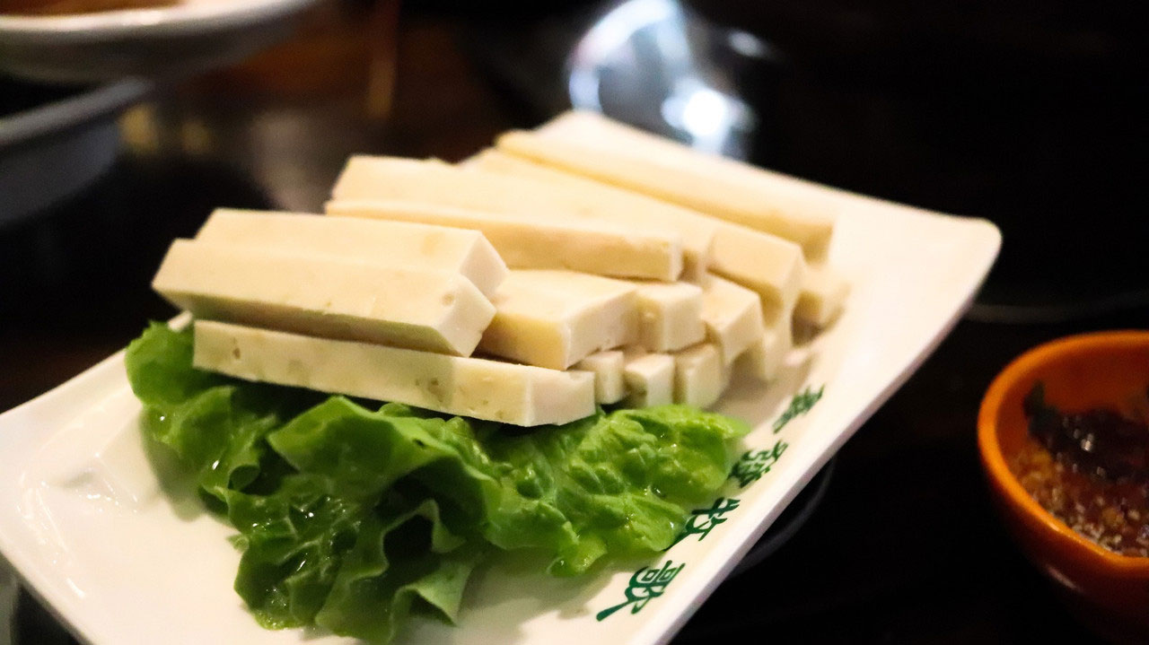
- Please give distance of pixel (x=91, y=32) from the sliced white tofu near (x=397, y=375). Report lengths in cm. Roughly is fine. Don't use digits.
- sixteen centimetres
- What is the depth value of the sliced white tofu near (x=397, y=375)? Report lengths in cm. Roughly is fine. Don't use digits.
- twenty-two centimetres
- How much farther from the camera is pixel (x=80, y=300) than the green lettuce leaf near (x=411, y=489)? Report lengths in cm. Roughly is fine. Don't use digits.
- ten centimetres
- Tell me the distance from the viewpoint to pixel (x=91, y=32). Report lengths in cm. Roughly is fine. Don't use digits.
- thirty centimetres
- How far is pixel (x=80, y=300) away from pixel (x=1012, y=122)? Report lengths in cm. Roughly is fine. Don't use digits.
- twenty-six centimetres
- Checking: how far is pixel (x=32, y=251) from my camera right now? Report lengths in cm. Roughly is fine. Don't use digits.
- thirty-two centimetres
